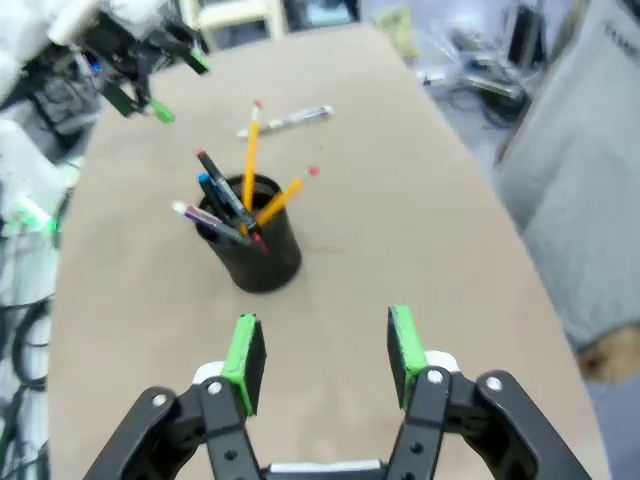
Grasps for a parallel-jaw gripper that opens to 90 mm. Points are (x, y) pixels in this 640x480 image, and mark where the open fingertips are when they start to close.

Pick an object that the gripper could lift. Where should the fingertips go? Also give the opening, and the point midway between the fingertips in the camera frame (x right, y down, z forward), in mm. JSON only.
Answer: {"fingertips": [[189, 241], [242, 182]], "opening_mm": 72, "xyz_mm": [-92, -33, 310]}

